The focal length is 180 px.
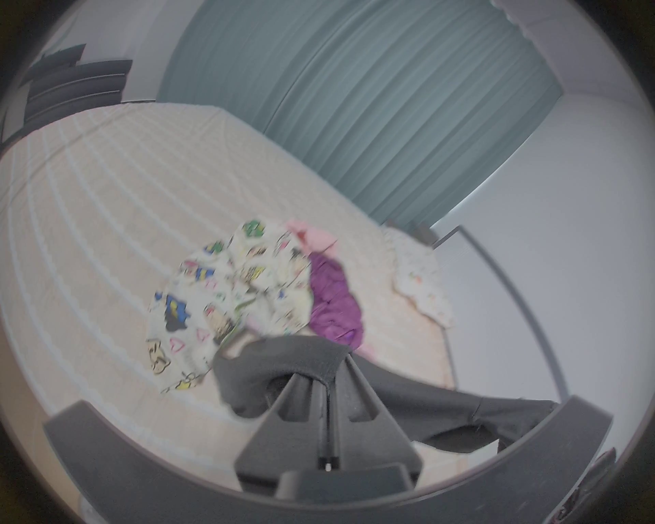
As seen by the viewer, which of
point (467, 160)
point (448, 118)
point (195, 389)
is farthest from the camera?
point (467, 160)

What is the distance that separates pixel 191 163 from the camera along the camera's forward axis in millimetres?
436

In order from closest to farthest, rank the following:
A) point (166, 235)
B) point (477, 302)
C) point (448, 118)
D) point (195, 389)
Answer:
1. point (195, 389)
2. point (166, 235)
3. point (477, 302)
4. point (448, 118)

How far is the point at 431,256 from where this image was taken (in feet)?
3.81

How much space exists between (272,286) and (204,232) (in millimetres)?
212

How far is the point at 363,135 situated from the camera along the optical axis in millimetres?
1201

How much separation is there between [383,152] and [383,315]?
1.28 metres

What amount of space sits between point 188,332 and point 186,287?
6.9 centimetres

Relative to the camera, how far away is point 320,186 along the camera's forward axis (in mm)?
1009

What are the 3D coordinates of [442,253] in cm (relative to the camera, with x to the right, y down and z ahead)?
(84.3, -5.6, 115.1)

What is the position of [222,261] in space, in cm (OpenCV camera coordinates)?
(-20.1, 0.0, 31.6)

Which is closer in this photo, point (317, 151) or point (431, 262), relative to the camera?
point (431, 262)

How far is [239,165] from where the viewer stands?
59.9cm

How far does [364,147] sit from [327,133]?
1.050 ft

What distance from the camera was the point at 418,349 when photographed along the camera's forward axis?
60.9 centimetres

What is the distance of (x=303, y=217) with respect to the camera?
660mm

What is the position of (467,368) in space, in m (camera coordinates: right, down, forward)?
(0.631, 0.481, 0.586)

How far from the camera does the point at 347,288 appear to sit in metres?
0.48

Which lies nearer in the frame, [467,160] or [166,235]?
[166,235]

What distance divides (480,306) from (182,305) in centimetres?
112.0

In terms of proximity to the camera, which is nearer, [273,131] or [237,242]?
[237,242]

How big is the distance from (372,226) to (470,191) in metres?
1.07

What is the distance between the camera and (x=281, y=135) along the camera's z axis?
50.72 inches
